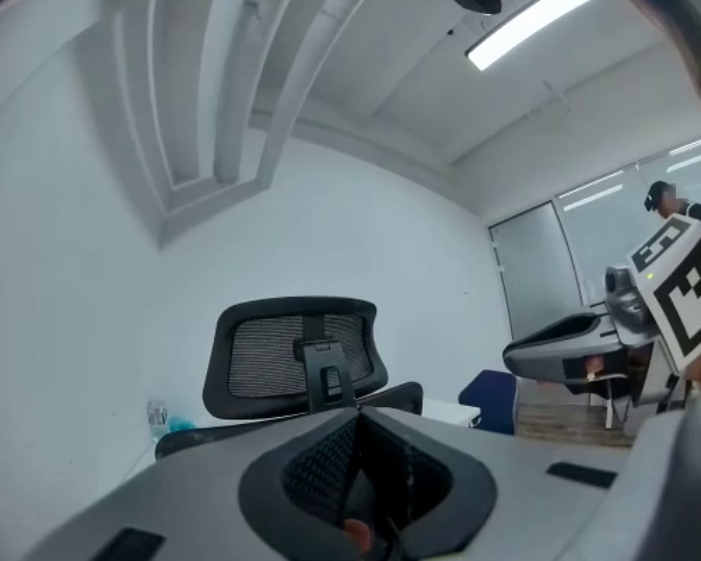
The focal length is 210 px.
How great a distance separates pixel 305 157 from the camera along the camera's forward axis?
1339 mm

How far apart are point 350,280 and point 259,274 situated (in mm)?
511

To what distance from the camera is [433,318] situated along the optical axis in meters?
1.526

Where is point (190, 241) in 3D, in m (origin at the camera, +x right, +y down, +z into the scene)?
(-0.728, -0.190, 0.833)

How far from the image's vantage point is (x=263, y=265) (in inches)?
39.04

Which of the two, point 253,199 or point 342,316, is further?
point 253,199

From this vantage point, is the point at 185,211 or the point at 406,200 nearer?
the point at 185,211

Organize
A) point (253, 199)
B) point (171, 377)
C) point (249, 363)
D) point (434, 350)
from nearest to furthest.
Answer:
point (249, 363)
point (171, 377)
point (253, 199)
point (434, 350)

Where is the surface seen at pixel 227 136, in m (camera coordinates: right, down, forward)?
(-0.510, -0.611, 0.726)

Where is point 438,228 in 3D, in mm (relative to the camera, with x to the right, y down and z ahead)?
(835, -501, 1908)

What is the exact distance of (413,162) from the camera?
2046 millimetres

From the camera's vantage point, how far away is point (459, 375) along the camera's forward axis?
1.530 metres

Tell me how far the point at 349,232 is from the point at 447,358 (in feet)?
3.956

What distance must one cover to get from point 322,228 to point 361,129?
49.09 inches

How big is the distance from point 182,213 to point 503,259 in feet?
10.293

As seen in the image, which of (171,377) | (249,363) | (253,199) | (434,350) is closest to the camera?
(249,363)

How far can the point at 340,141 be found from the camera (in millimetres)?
1578

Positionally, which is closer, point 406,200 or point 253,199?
point 253,199

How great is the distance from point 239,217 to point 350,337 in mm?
933

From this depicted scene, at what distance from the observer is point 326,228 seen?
1.251m

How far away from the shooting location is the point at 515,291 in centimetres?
221.5

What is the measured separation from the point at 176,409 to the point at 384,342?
3.694 ft

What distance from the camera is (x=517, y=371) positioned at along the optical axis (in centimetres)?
19.0
